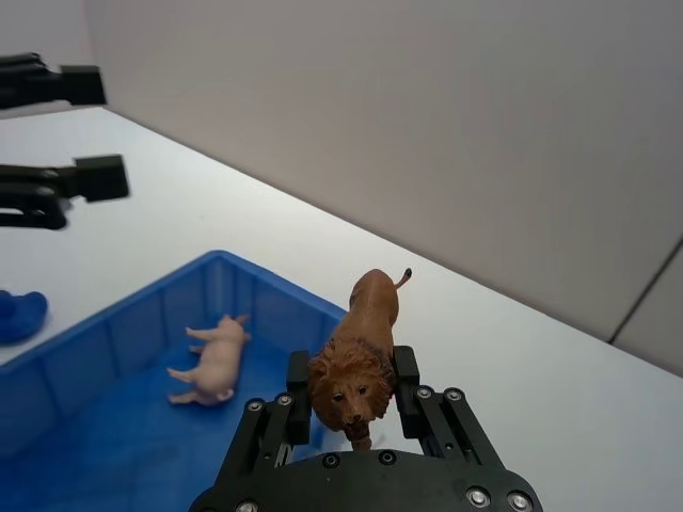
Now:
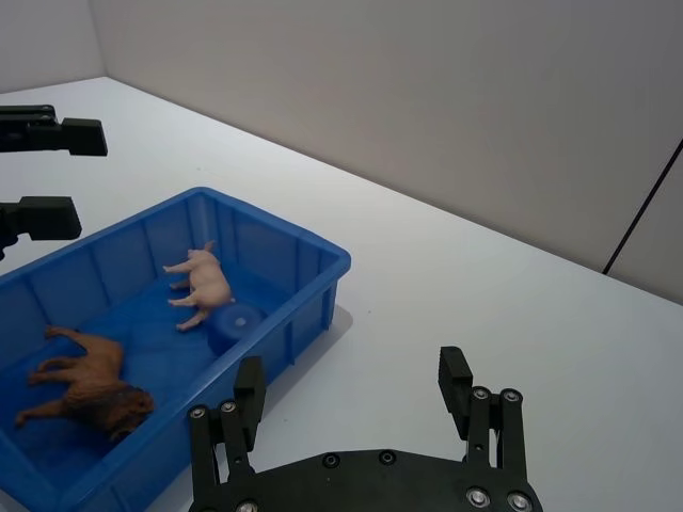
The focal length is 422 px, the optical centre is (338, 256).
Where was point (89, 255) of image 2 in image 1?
[105, 329]
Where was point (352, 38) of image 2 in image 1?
[368, 98]
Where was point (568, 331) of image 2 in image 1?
[585, 408]
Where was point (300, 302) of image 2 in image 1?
hidden
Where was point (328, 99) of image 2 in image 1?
[338, 153]
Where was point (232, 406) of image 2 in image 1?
on the gripper
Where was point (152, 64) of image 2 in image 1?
[152, 100]
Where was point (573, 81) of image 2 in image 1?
[589, 161]
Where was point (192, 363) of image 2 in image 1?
[211, 448]
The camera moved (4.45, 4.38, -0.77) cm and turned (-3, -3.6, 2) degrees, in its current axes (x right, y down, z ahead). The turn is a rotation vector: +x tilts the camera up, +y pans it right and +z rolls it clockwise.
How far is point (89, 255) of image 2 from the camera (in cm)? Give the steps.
Same point in image 1: (105, 329)
Lens distortion: small
With the camera's turn undone = (105, 329) rotated by (3, 3.6, -2) degrees = (142, 312)
Shift in y = 312 - 255 = 57 px
Pixels from centre = 312 - 256 = 56 px
Depth = (focal length * move down - pixels from centre * move ahead) / shift = (422 * 4.38 - 56 * (-0.77)) / 57 = (1848.36 - (-43.12)) / 57 = 1891.48 / 57 = 33.2 cm
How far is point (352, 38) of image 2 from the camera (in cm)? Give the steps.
Same point in image 1: (368, 98)
Lens distortion: small
With the camera's turn undone = (368, 98) rotated by (3, 3.6, -2) degrees = (390, 70)
Shift in x = 390 - 352 = 38 px
Pixels from centre = 390 - 338 = 52 px
Depth = (focal length * move right - pixels from centre * move ahead) / shift = (422 * 4.45 - 52 * (-0.77)) / 38 = (1877.9 - (-40.04)) / 38 = 1917.94 / 38 = 50.5 cm
